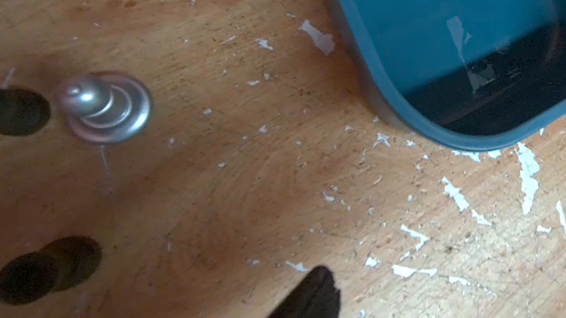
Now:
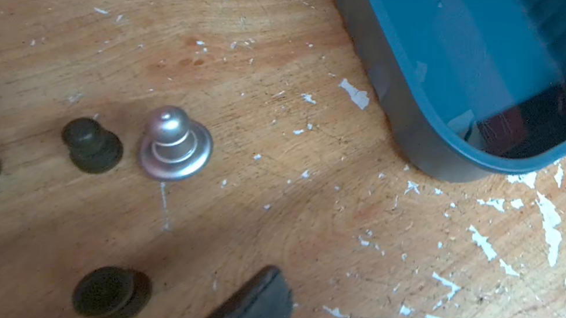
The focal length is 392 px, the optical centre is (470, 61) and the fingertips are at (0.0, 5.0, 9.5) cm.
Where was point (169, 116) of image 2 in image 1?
[82, 89]
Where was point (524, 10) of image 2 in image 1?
out of view
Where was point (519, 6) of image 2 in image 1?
out of view
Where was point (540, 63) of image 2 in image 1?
[532, 0]
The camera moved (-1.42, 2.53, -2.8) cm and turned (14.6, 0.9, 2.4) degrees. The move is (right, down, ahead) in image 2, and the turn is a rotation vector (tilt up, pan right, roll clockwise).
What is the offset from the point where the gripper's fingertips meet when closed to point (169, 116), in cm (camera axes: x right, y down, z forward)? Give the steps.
Match in image 1: (82, 89)
Lens distortion: small
With the camera's turn undone = (82, 89) rotated by (-14.6, -0.9, -2.4) degrees = (50, 213)
Shift in x = 50 - 169 = -119 px
Pixels from centre = 50 - 470 = -420 px
Depth = (focal length * move right - pixels from centre * move ahead) / shift = (392 * (-1.42) - (-420) * (-2.8)) / (-119) = (-556.64 - 1176) / (-119) = -1732.64 / (-119) = 14.6 cm
Right of the camera ≈ -11.3 cm
Down from the camera ≈ 1.9 cm
Offset = (right, down, depth) - fingertips = (-11.3, 1.9, 14.6) - (0.0, 5.0, 9.5) = (-11.3, -3.1, 5.1) cm
Between the fingers? no
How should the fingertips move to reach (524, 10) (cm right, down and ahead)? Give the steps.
Match in image 1: out of view, so can't triangulate
Depth ≈ 31.1 cm
Right of the camera ≈ 4.3 cm
Down from the camera ≈ -3.8 cm
Offset = (right, down, depth) - fingertips = (4.3, -3.8, 31.1) - (0.0, 5.0, 9.5) = (4.3, -8.8, 21.6) cm
Between the fingers? no
